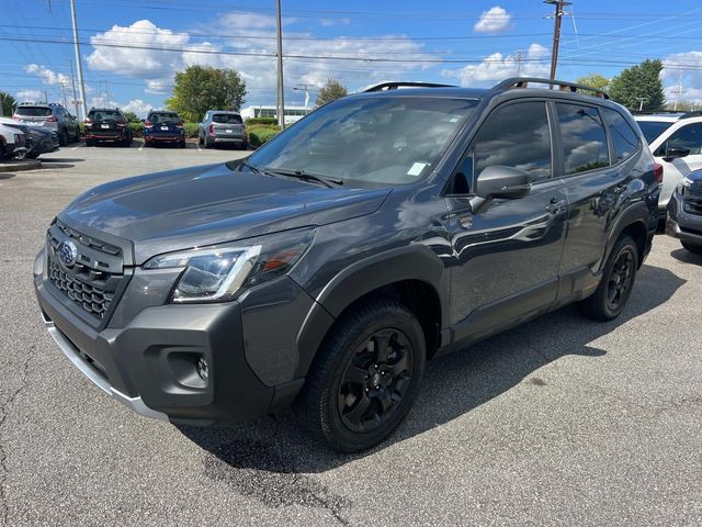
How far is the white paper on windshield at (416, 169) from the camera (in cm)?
296.7
